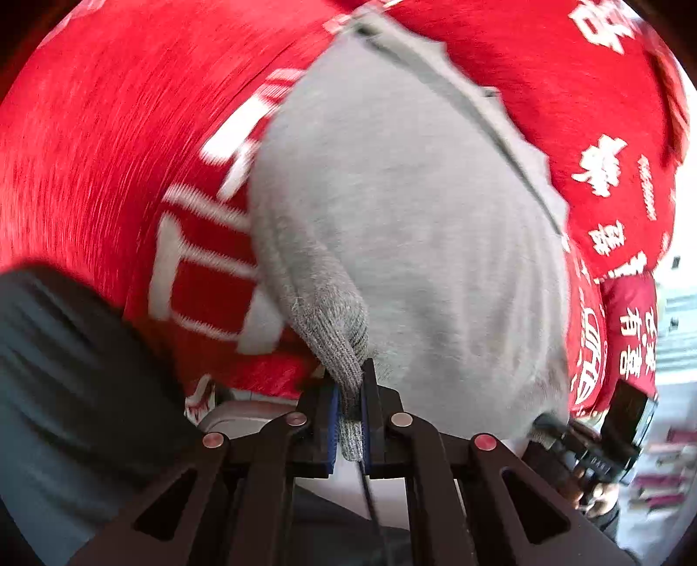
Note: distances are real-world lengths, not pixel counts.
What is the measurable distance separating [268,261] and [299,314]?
0.092ft

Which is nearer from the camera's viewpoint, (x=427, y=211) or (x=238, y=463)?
(x=238, y=463)

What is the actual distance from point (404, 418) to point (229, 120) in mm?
145

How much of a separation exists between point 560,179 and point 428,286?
62.6 cm

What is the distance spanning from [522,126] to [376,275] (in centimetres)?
52.7

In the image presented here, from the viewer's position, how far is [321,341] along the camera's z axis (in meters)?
0.096

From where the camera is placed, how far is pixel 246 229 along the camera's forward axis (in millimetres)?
106

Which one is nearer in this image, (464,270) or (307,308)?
(307,308)

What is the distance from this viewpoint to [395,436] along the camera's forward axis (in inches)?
2.84

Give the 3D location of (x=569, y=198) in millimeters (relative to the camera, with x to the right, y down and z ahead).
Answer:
(580, -258, 500)

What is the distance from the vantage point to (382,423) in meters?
0.077

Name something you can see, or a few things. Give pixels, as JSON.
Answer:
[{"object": "small grey knit garment", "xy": [392, 209]}, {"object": "red blanket", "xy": [109, 131]}]

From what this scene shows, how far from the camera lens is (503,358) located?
176mm

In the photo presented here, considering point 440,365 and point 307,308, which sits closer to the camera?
point 307,308

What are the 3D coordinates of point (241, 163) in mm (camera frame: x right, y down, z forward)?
(-48, -60, 103)

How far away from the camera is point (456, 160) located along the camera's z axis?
0.172 metres

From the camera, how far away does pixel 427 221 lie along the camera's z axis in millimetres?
154

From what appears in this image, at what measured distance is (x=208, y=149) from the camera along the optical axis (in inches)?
3.73
